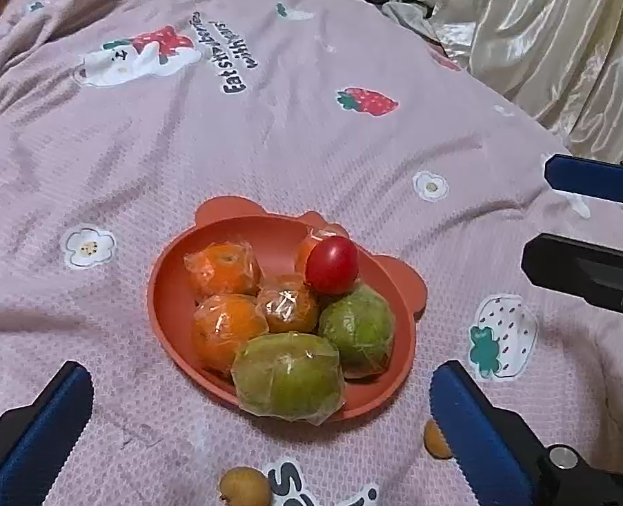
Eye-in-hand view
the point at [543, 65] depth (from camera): 126.7 cm.
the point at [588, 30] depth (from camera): 109.2 cm.
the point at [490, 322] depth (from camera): 27.7 cm.
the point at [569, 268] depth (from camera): 11.7 cm.
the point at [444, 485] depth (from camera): 20.4 cm.
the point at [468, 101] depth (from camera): 51.8 cm.
